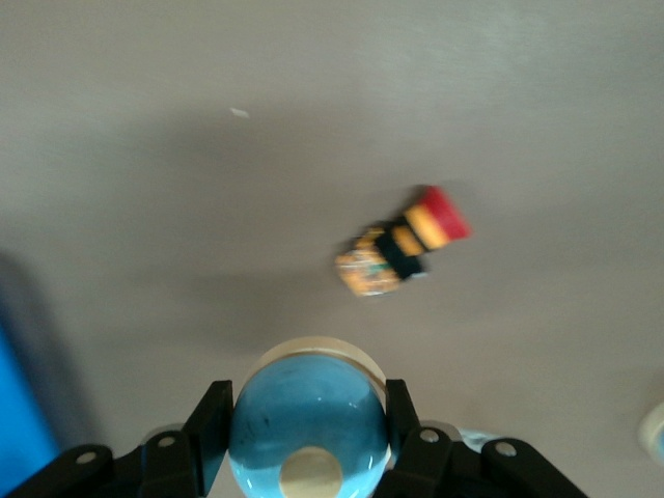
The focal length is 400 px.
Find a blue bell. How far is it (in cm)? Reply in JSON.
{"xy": [306, 425], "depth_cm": 12.4}
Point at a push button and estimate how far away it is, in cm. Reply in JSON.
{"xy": [399, 242], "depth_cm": 24.0}
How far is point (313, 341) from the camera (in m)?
0.155
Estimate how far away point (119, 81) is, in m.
0.231
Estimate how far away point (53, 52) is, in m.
0.225
